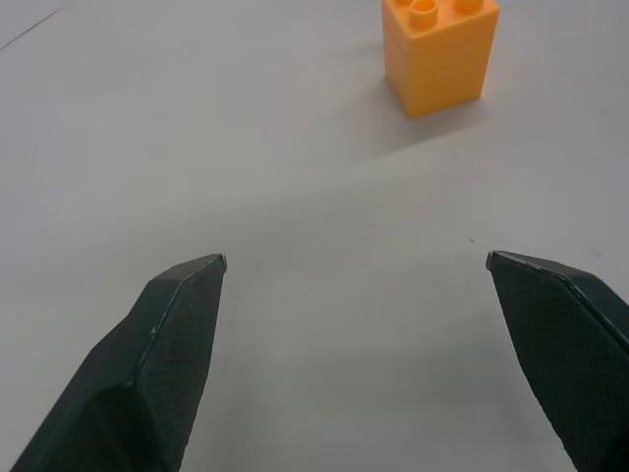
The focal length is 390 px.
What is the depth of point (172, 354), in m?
0.07
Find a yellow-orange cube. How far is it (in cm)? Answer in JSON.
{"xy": [440, 51], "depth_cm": 13.0}
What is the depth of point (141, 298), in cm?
7.0
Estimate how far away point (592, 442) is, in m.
0.06
